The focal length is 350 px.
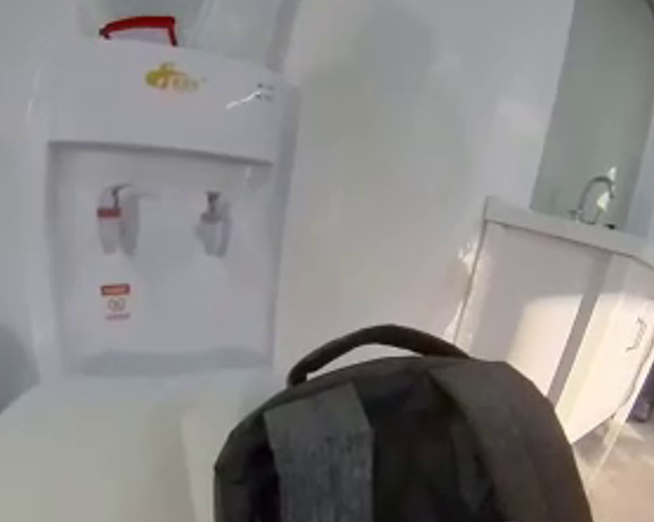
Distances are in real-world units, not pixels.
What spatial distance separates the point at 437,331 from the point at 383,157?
0.567 m

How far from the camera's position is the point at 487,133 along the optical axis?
0.983m

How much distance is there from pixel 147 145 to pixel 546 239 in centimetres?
91.4

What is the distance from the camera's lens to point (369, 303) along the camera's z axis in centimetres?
93.1

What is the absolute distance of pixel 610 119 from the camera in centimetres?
156.6

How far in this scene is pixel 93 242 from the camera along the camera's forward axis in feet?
1.202

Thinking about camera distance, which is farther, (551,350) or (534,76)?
(534,76)

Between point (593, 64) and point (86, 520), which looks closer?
point (86, 520)

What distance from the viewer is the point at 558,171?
1.404 metres

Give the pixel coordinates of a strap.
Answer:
(322, 473)

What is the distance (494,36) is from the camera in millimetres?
912

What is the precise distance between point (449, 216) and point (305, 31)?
58.8cm

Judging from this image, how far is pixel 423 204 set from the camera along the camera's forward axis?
0.940 m

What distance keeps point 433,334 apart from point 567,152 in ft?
3.656

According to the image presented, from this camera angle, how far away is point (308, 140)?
76.5 centimetres

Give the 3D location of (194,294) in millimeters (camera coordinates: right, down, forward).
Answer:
(-163, 36, 440)

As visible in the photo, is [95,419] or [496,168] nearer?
[95,419]

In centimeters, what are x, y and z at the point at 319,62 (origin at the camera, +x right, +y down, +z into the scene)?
(-2.5, -41.2, 73.7)
